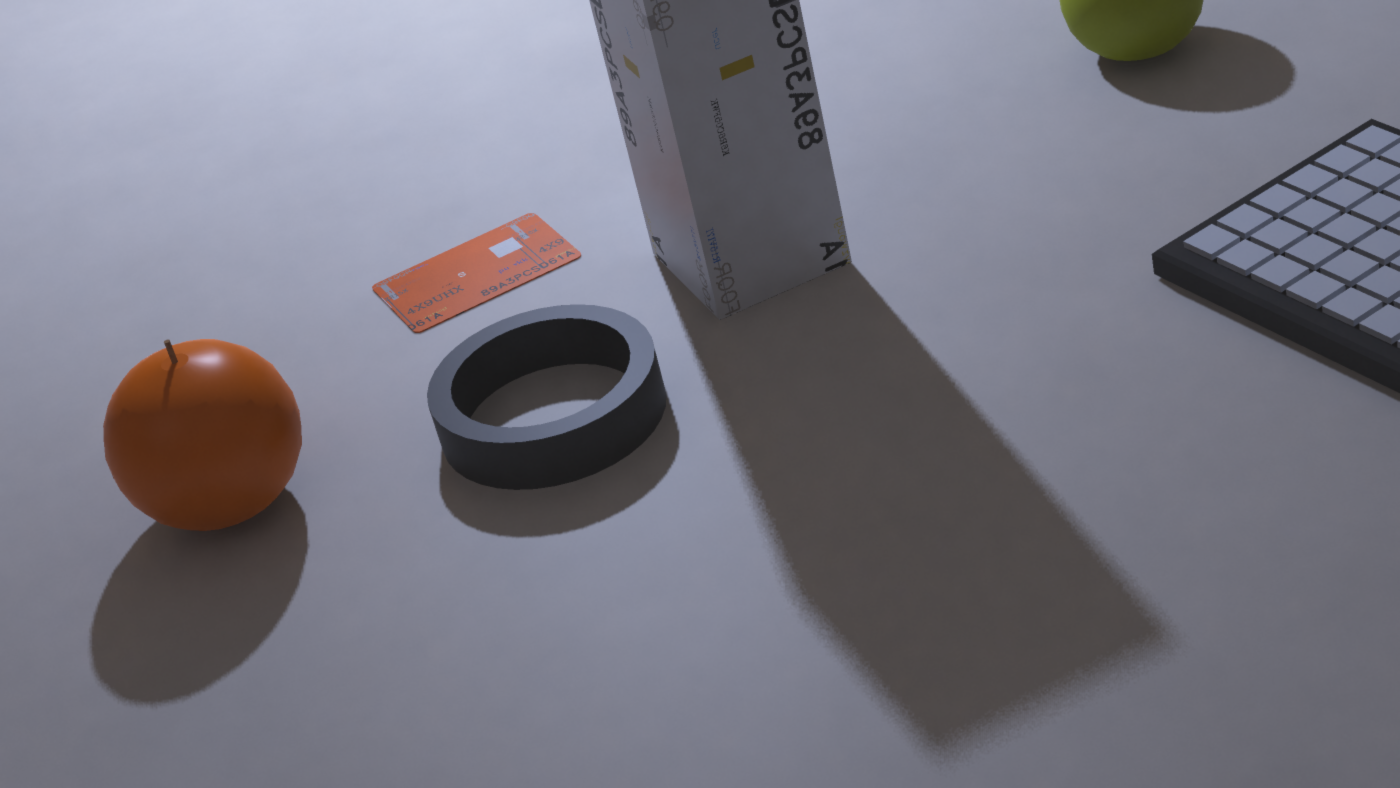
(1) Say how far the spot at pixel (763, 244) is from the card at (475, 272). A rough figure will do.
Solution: about 15 cm
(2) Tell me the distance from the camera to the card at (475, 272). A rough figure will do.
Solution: about 118 cm
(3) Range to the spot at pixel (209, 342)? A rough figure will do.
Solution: about 104 cm
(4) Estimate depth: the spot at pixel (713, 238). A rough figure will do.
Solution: about 108 cm
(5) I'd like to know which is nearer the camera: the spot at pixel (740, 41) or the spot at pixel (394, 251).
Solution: the spot at pixel (740, 41)
